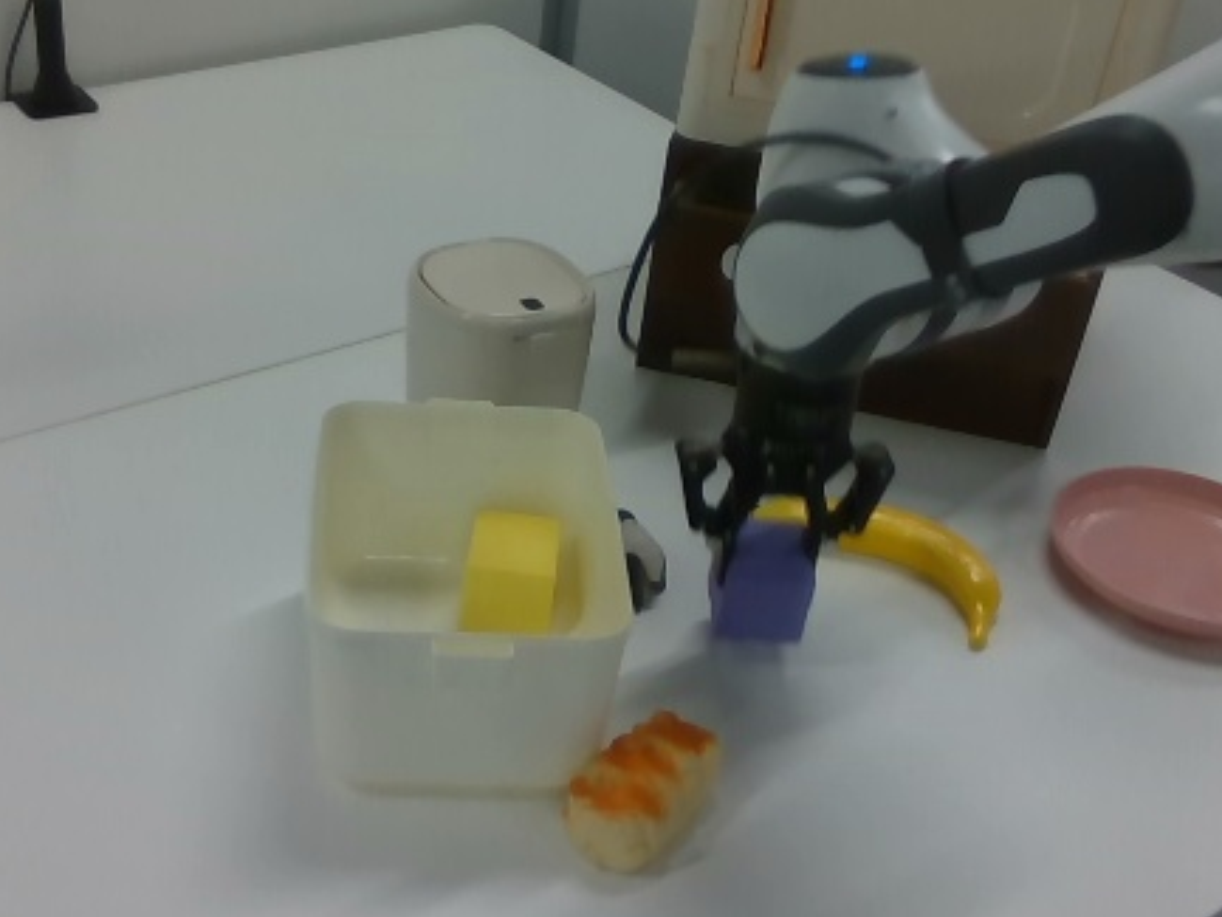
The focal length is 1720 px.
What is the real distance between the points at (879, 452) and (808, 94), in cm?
26.1
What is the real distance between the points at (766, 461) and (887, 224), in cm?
28.6
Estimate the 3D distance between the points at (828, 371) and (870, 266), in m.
0.070
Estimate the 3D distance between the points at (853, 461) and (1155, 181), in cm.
39.5
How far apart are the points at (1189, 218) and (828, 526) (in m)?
0.419
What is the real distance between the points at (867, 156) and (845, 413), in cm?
17.2
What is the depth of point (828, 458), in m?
1.080
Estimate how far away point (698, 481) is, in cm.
108.2
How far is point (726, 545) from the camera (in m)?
1.115
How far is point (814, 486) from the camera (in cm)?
108.2
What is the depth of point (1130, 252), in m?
0.740
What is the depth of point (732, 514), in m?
1.096
